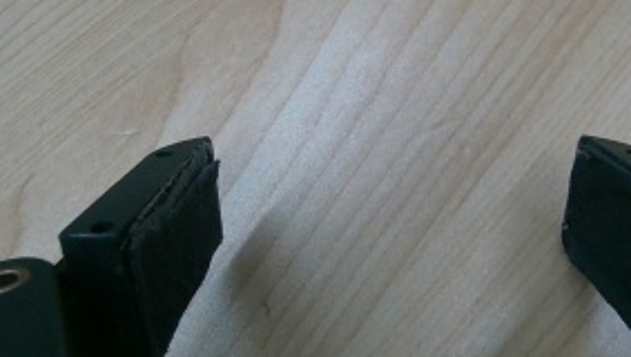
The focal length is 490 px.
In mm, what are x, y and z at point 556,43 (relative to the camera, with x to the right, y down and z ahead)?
(61, -34, 116)

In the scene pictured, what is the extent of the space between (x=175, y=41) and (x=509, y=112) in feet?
0.295

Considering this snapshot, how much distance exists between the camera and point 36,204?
0.405 feet

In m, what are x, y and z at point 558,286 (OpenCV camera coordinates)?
(0.050, 0.022, 0.095)

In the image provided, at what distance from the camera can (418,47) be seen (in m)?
0.122

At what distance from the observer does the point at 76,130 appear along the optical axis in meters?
0.129

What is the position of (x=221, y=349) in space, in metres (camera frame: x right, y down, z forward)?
(-0.019, 0.036, 0.103)

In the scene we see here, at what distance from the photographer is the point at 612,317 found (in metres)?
0.092

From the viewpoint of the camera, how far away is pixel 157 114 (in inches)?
5.01

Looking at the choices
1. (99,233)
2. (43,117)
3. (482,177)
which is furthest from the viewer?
(43,117)

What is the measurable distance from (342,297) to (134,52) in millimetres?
87

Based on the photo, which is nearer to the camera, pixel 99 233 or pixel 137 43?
pixel 99 233

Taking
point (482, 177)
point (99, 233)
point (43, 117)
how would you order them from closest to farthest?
point (99, 233), point (482, 177), point (43, 117)

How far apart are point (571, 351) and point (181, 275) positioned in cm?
7.5

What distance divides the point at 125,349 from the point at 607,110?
110mm

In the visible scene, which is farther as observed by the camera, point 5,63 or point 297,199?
point 5,63

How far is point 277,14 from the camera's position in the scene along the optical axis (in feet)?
0.437

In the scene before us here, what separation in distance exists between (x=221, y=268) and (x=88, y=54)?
7.4 centimetres

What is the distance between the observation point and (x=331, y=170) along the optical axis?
0.113 meters

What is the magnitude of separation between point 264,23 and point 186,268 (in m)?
0.075

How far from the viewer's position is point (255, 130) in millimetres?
121

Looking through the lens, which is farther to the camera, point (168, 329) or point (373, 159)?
point (373, 159)

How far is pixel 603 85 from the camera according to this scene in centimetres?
11.0
